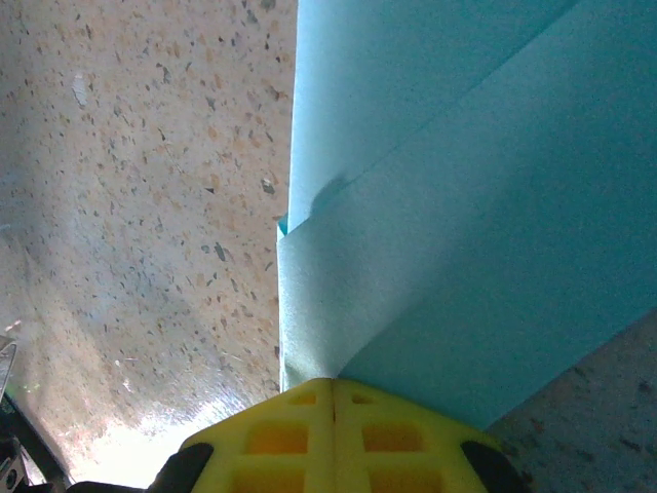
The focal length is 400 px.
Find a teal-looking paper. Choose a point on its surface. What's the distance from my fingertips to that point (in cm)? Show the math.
Where the fingertips would meet: at (335, 400), depth ≈ 9.3 cm
Teal-looking paper: at (464, 269), depth ≈ 6.5 cm
Ahead = object depth − fingertip depth = 6.5 − 9.3 = -2.8 cm
Right of the fingertips ≈ 2.0 cm
Down from the fingertips ≈ -3.2 cm
Straight-line distance = √(ahead² + right² + down²) = √((-2.8)² + 2.0² + (-3.2)²) = 4.7 cm
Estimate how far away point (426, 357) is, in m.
0.074
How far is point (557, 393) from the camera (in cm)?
6.3
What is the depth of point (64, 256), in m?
0.172
